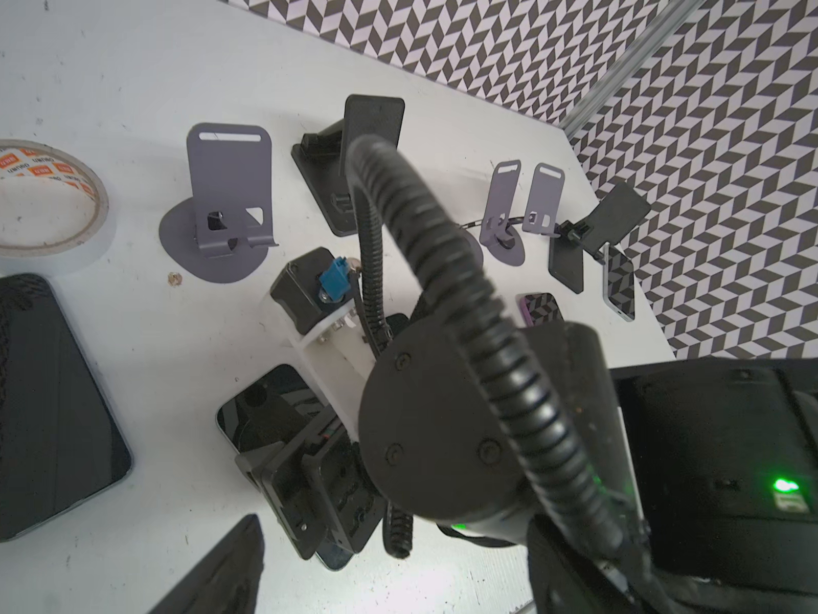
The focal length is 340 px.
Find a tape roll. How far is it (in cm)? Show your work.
Pixel: (10, 197)
Edge pixels: (15, 272), (17, 140)
Size in the image = sqrt((17 - 15)^2 + (272 - 140)^2) = 132 px
Real size ≈ 9.2 cm
Distance from the camera = focal length * real size / size in the image = 340 * 9.2 / 132 = 23.7 cm
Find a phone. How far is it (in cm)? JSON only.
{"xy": [3, 380], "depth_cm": 20.7}
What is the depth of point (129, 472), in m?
0.22
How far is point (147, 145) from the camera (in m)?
0.31
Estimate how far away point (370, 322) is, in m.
0.16
